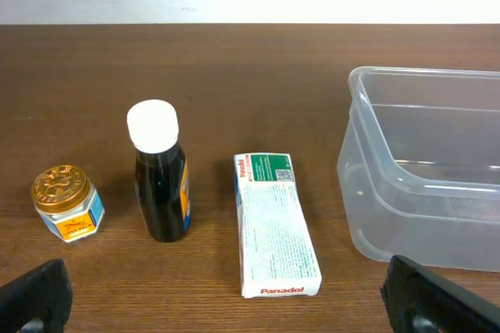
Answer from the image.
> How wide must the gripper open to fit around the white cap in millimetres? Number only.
29
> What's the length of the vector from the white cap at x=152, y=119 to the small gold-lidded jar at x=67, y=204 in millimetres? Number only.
94
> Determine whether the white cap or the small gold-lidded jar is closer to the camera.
white cap
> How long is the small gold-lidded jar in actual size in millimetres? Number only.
58
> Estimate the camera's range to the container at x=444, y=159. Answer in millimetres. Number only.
324
